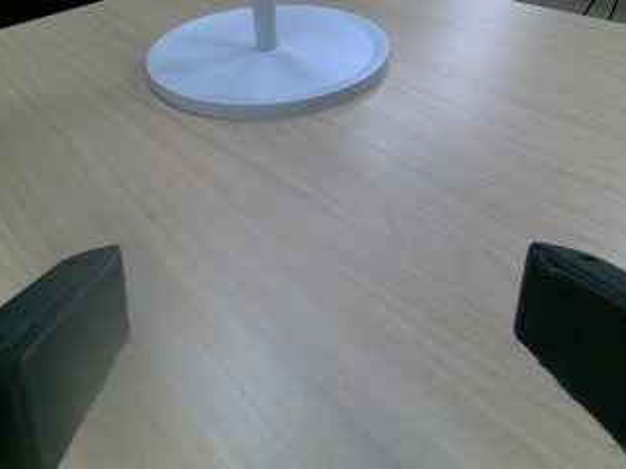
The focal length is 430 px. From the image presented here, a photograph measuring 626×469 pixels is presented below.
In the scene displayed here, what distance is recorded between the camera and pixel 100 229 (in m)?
0.224

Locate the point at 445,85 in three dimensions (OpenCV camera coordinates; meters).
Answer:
(0.100, -0.114, 0.332)

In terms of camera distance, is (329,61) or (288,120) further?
(329,61)

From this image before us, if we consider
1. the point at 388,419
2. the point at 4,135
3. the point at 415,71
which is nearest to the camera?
the point at 388,419

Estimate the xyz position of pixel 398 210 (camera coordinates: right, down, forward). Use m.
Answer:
(0.045, -0.013, 0.234)

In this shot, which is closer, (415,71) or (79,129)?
(79,129)

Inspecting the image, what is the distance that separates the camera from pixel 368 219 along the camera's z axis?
229 mm

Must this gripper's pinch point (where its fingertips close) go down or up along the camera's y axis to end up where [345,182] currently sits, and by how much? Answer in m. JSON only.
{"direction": "up", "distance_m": 0.037}

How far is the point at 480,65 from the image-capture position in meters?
0.355

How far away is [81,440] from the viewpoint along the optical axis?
148mm

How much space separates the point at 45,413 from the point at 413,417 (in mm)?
130

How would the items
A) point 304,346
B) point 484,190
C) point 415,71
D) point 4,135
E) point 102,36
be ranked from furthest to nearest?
point 102,36
point 415,71
point 4,135
point 484,190
point 304,346

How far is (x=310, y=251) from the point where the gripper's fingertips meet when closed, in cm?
10.0

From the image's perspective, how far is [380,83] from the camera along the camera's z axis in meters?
0.336

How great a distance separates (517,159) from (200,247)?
194 millimetres

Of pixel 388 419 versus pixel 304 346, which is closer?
pixel 388 419

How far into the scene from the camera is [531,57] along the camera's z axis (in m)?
0.363

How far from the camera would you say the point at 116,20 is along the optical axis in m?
0.452

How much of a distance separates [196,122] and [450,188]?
0.179 m

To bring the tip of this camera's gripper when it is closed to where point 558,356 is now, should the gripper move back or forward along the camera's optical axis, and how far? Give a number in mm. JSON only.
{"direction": "back", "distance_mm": 28}

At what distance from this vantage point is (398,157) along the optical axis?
267 mm

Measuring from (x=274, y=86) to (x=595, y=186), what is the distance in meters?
0.213

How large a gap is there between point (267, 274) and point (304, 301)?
0.93 inches

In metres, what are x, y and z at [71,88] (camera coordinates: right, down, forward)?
(-0.203, -0.123, 0.342)

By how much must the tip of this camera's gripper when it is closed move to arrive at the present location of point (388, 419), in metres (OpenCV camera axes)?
(0.026, 0.061, 0.043)

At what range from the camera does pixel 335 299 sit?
0.632 feet

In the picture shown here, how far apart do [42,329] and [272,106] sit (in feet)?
0.846
